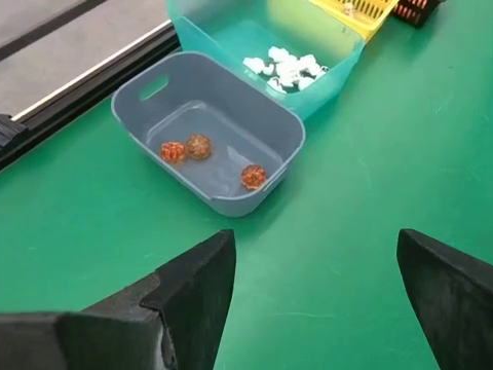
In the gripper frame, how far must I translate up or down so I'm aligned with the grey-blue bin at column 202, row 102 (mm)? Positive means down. -21
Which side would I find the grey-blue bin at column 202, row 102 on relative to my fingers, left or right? left
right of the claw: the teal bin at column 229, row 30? No
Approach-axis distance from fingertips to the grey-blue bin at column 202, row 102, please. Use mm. 265
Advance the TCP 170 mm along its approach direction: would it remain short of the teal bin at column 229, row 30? Yes
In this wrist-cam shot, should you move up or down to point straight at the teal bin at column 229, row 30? up
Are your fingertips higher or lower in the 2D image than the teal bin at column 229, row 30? Lower
